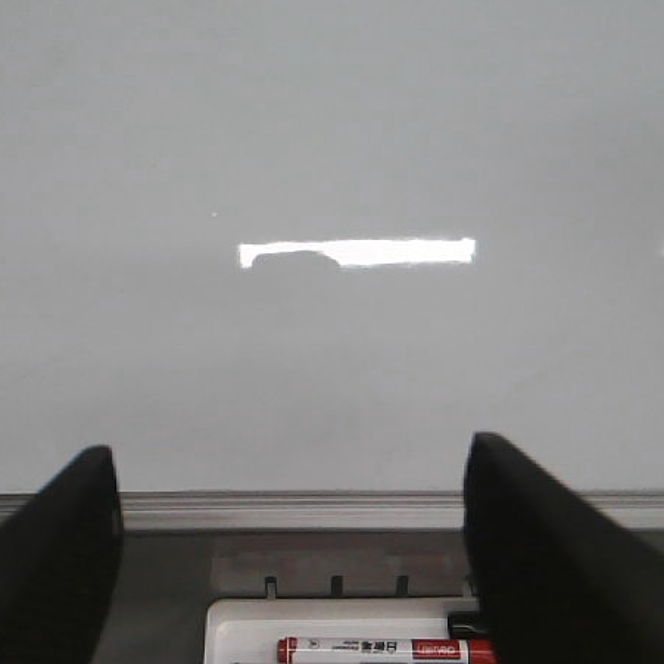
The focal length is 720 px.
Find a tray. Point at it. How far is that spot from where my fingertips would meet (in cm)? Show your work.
Where the fingertips would meet: pixel (298, 491), depth ≈ 11.7 cm
Tray: pixel (259, 629), depth ≈ 43.7 cm
Forward = object depth - fingertip depth = 43.7 - 11.7 = 32.0 cm
Right of the fingertips ≈ -2.2 cm
Down from the fingertips ≈ 16.9 cm
Distance = √(forward² + right² + down²) = √(32.0² + (-2.2)² + 16.9²) = 36.3 cm
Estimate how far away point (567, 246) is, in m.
0.33
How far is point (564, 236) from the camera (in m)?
0.33
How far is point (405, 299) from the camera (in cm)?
32.9
